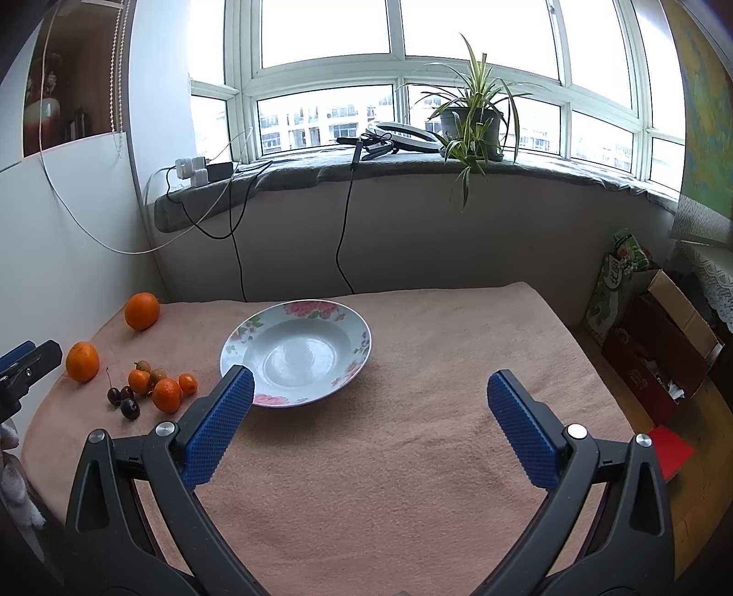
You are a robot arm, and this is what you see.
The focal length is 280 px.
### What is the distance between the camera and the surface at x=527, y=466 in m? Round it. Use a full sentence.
Seen from the camera, the surface at x=527, y=466 lies at a depth of 0.07 m.

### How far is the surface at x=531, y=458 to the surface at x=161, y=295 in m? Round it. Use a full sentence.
A straight line from the surface at x=531, y=458 to the surface at x=161, y=295 would be 0.80 m long.

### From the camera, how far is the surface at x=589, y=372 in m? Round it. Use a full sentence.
The distance between the lens and the surface at x=589, y=372 is 0.25 m.

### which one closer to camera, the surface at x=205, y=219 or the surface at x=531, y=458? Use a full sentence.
Of the surface at x=205, y=219 and the surface at x=531, y=458, the shallower in depth is the surface at x=531, y=458.

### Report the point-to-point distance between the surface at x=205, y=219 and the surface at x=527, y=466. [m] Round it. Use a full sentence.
Going straight from the surface at x=205, y=219 to the surface at x=527, y=466 covers 0.63 m.

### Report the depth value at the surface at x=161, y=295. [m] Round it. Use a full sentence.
The distance between the lens and the surface at x=161, y=295 is 0.60 m.

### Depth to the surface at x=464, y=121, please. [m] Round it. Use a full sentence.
From the viewpoint of this photo, the surface at x=464, y=121 is 0.41 m away.

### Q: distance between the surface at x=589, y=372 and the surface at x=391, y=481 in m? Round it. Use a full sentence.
The surface at x=391, y=481 lies at a distance from the surface at x=589, y=372 of about 0.26 m.

